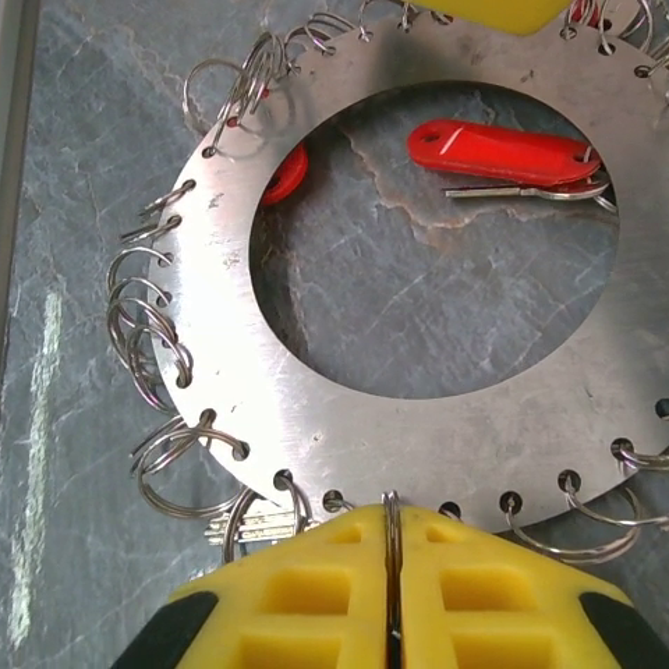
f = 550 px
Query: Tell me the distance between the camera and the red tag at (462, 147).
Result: It's 0.137 metres away.
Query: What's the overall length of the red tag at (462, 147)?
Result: Around 0.049 metres, longest side.
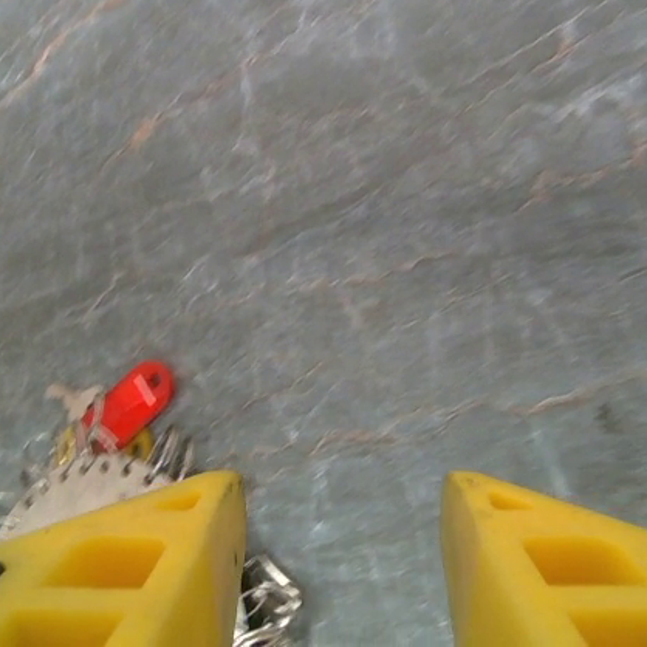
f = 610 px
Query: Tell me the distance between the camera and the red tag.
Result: It's 0.237 metres away.
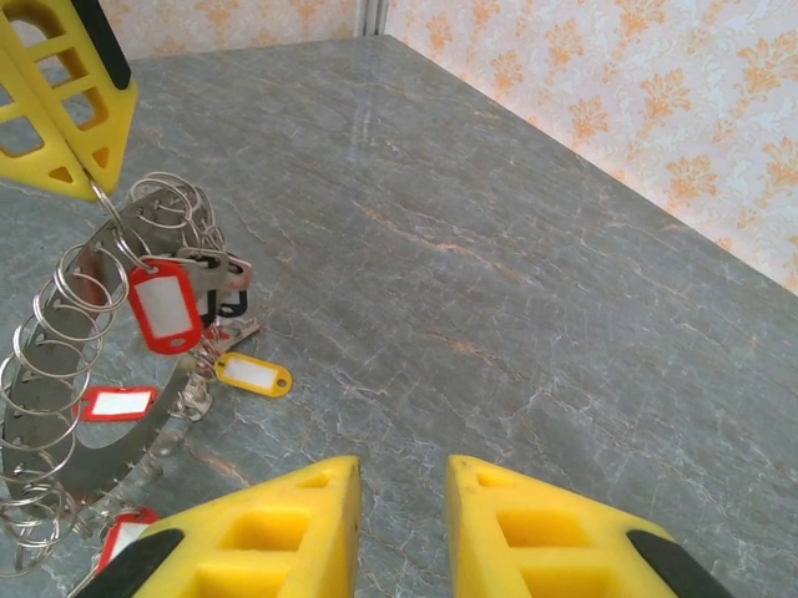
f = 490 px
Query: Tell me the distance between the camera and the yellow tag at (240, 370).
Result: It's 0.309 metres away.
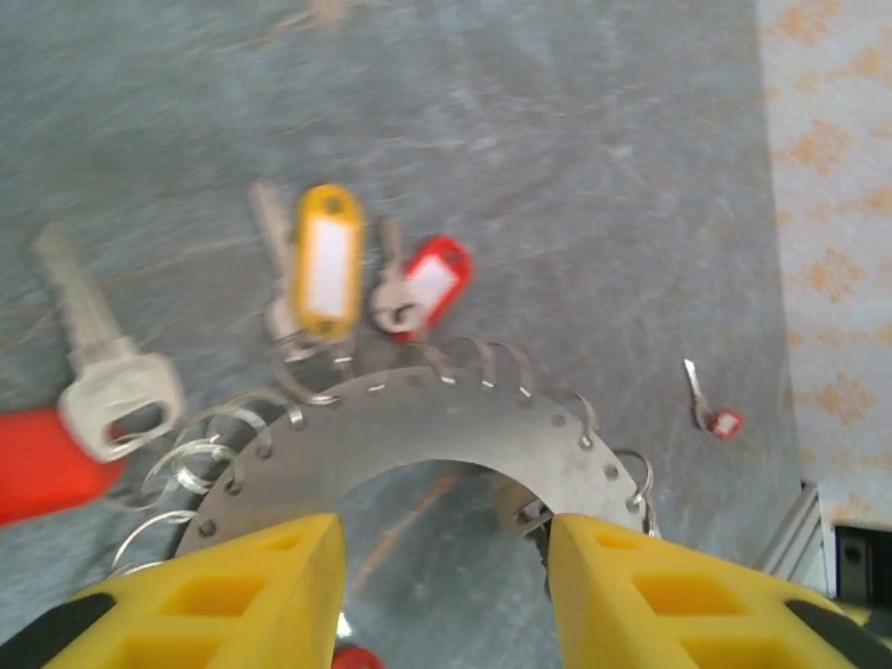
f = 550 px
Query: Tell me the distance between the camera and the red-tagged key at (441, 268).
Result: It's 0.204 metres away.
